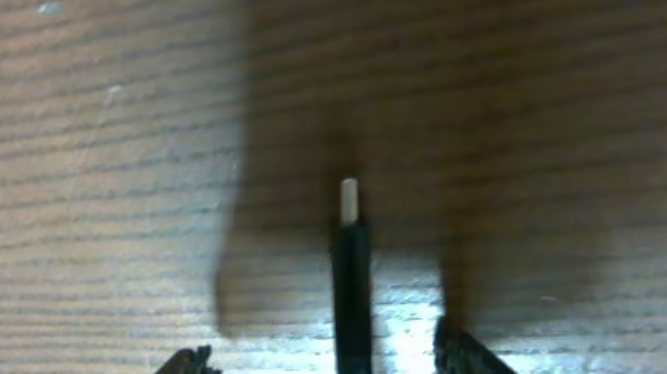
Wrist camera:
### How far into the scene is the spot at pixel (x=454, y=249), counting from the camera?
8.9 centimeters

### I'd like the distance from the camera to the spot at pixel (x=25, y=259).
10.7 centimeters

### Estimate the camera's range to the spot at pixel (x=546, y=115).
7.9 centimeters

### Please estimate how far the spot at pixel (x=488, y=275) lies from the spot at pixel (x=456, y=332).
1.3 centimeters

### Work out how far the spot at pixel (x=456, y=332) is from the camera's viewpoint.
9.4 centimeters

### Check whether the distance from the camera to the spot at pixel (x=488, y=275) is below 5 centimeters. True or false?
False

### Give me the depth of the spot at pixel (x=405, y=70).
8.0 centimeters

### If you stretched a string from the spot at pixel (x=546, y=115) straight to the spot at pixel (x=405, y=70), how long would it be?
2.3 centimeters

